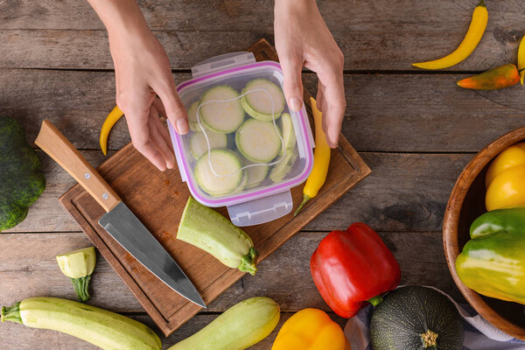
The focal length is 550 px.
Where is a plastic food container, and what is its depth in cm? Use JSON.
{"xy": [241, 138], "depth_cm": 59.1}
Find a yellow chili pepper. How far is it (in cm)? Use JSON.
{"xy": [318, 158], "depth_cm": 64.7}
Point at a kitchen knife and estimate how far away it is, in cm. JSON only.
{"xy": [117, 214], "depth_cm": 65.0}
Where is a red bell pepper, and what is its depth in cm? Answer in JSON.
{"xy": [353, 269], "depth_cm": 62.4}
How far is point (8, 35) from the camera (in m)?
0.693
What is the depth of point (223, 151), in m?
0.586
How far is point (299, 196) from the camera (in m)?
0.668
